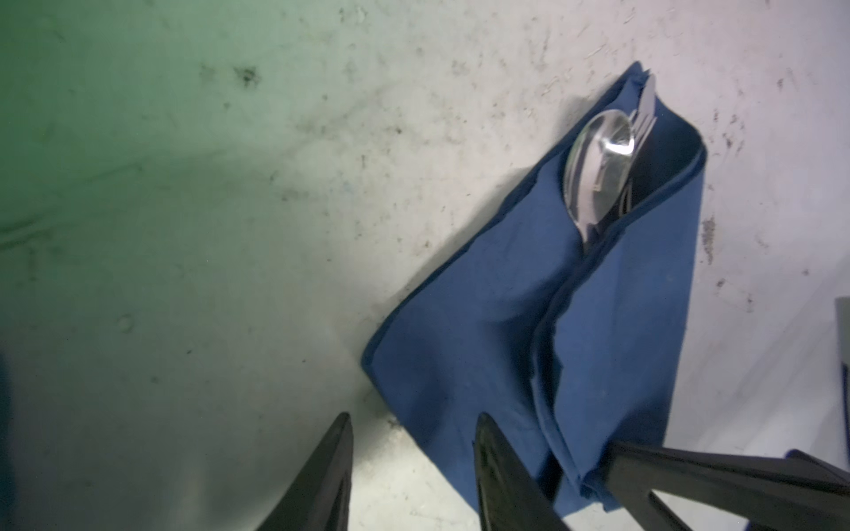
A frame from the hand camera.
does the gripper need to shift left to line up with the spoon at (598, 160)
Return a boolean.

false

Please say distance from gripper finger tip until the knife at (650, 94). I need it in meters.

0.188 m

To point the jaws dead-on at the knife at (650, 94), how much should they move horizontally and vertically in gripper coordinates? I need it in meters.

right: 0.122 m / up: 0.091 m

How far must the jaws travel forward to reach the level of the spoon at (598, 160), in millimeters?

73 mm

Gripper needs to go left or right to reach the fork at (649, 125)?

right

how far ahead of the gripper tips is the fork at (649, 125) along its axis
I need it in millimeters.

103 mm

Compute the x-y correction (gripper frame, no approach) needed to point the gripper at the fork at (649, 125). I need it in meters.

right: 0.121 m / up: 0.077 m

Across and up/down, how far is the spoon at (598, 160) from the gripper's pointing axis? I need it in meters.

right: 0.081 m / up: 0.066 m

